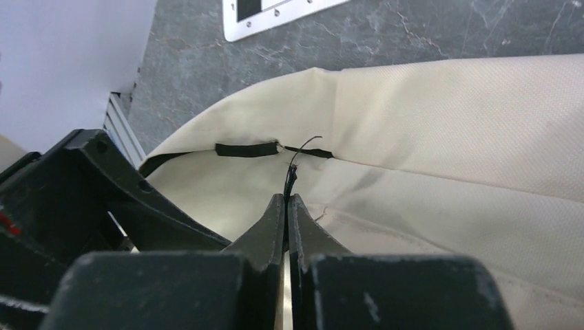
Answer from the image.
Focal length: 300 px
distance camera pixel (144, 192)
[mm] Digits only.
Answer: 175
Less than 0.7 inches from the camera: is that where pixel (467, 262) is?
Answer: No
